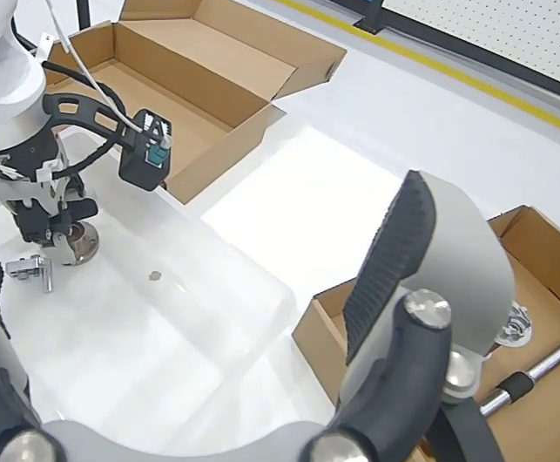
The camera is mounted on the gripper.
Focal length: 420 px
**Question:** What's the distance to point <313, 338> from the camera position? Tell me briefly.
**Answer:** Roughly 15.4 inches from the viewpoint.

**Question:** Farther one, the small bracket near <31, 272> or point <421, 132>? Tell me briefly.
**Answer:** Point <421, 132> is further.

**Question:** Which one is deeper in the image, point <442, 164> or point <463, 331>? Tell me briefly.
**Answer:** Point <442, 164> is more distant.

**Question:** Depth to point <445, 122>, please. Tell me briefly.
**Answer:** About 65.3 inches from the camera.

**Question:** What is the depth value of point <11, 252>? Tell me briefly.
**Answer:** Approximately 15.4 inches.

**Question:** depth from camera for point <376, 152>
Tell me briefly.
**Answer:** Close to 58.6 inches.

